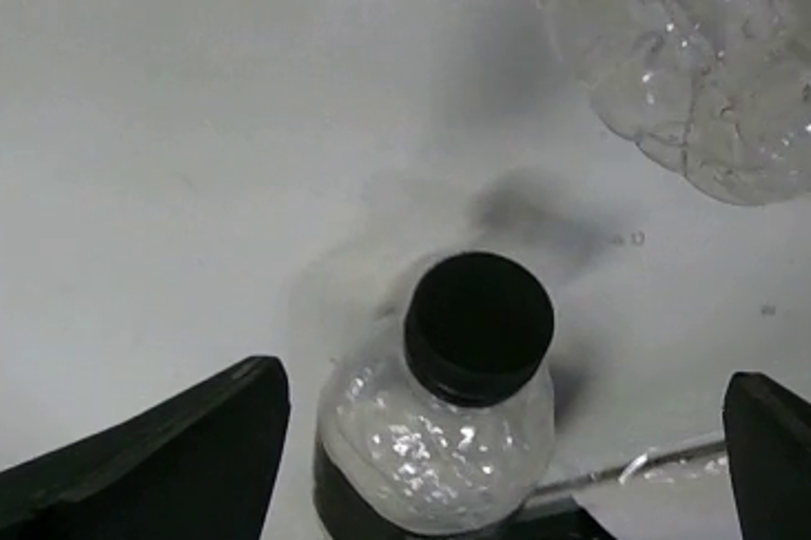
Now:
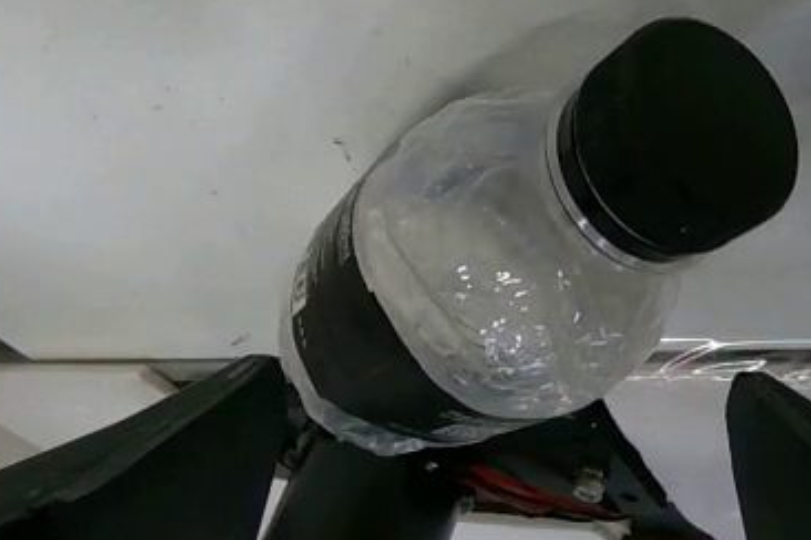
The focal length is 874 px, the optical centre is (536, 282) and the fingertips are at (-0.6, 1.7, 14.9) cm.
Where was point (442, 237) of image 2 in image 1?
[362, 421]
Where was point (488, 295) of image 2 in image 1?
[393, 452]
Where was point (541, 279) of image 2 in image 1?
[422, 435]
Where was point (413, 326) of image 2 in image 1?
[363, 483]
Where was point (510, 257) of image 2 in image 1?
[400, 425]
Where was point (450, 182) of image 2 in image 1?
[362, 384]
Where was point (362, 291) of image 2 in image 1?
[331, 467]
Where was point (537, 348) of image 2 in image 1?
[438, 482]
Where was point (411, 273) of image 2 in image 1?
[352, 449]
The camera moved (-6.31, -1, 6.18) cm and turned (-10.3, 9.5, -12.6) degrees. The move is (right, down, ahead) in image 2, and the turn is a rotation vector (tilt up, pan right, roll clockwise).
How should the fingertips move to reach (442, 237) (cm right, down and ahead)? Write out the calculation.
Same point in image 1: (362, 421)
Lens distortion: small
Without the rotation = (362, 421) rotated by (10.3, -9.5, 12.6) degrees = (197, 207)
Disparity in x = 197 - 442 = -245 px
Pixels from centre = 197 - 536 = -339 px
Depth = (focal length × move right - pixels from centre × move ahead) / disparity = (874 × (-6.31) - (-339) × 6.18) / (-245) = (-5514.94 - (-2095.02)) / (-245) = -3419.92 / (-245) = 14.0 cm
Right of the camera = (x - centre x) × depth / focal length = (442 - 536) × 14.0 / 874 = -1.5 cm
Down from the camera = (y - centre y) × depth / focal length = (237 - 282) × 14.0 / 874 = -0.7 cm
Offset = (right, down, depth) - fingertips = (-1.5, -0.7, 14.0) - (-0.6, 1.7, 14.9) = (-0.9, -2.4, -0.9) cm
Between the fingers? no
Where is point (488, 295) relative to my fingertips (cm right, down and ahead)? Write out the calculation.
Same point in image 1: (393, 452)
Lens distortion: small
Without the rotation = (393, 452) rotated by (10.3, -9.5, 12.6) degrees = (225, 245)
Disparity in x = 225 - 488 = -263 px
Pixels from centre = 225 - 536 = -311 px
Depth = (focal length × move right - pixels from centre × move ahead) / disparity = (874 × (-6.31) - (-311) × 6.18) / (-263) = (-5514.94 - (-1921.98)) / (-263) = -3592.96 / (-263) = 13.7 cm
Right of the camera = (x - centre x) × depth / focal length = (488 - 536) × 13.7 / 874 = -0.8 cm
Down from the camera = (y - centre y) × depth / focal length = (295 - 282) × 13.7 / 874 = 0.2 cm
Offset = (right, down, depth) - fingertips = (-0.8, 0.2, 13.7) - (-0.6, 1.7, 14.9) = (-0.2, -1.5, -1.2) cm
Between the fingers? no
